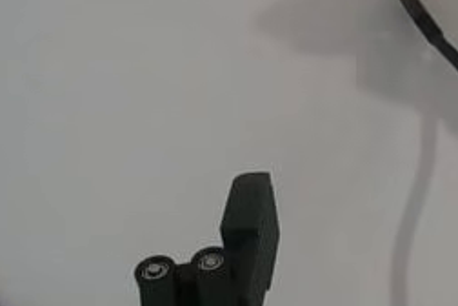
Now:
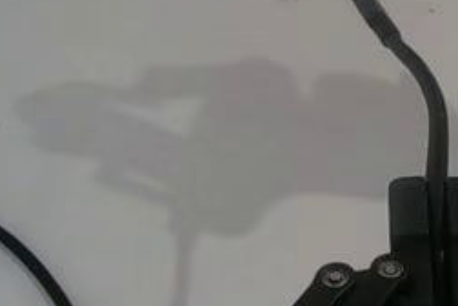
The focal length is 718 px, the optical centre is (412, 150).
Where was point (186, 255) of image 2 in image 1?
hidden
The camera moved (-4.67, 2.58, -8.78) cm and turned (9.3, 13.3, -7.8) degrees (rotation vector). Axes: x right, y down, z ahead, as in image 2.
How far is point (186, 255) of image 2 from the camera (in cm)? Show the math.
In image 1: hidden, so can't triangulate
Depth by eye ≈ 30.7 cm
